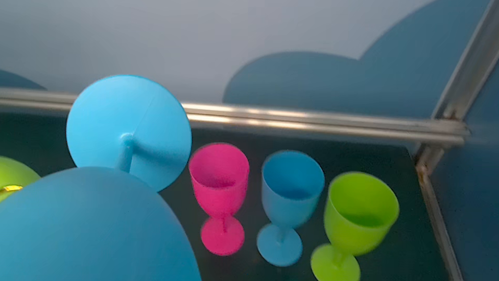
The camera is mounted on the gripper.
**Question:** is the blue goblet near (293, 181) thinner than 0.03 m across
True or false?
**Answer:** False.

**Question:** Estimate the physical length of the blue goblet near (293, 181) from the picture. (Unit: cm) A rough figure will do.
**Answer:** close to 19 cm

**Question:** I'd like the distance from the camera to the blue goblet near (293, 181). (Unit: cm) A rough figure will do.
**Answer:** Estimated at 53 cm.

